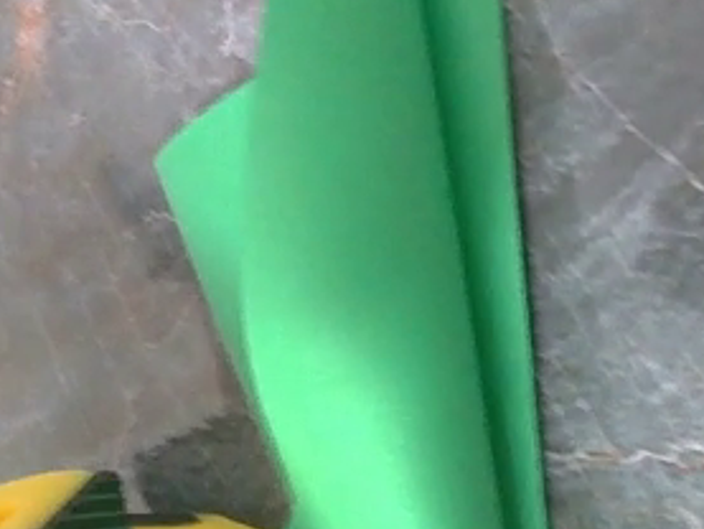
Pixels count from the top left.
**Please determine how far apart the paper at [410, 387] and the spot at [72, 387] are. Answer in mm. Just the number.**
120

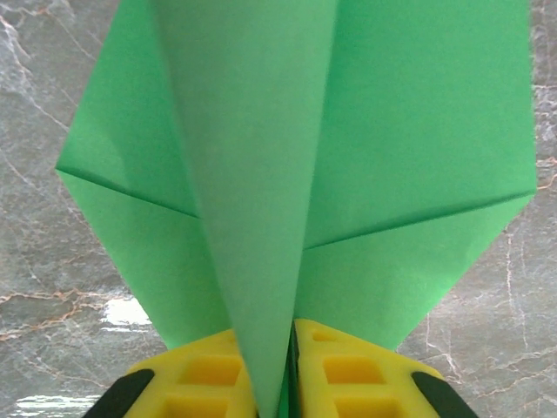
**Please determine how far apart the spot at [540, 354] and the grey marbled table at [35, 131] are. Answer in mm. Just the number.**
152

